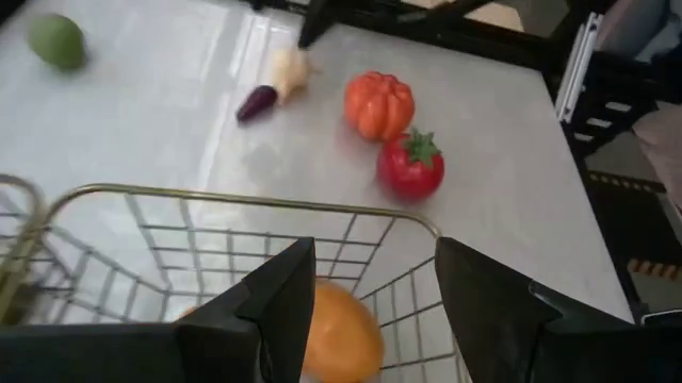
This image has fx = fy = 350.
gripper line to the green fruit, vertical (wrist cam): Up 89 mm.
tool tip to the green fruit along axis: 283 mm.
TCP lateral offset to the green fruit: Left 303 mm.
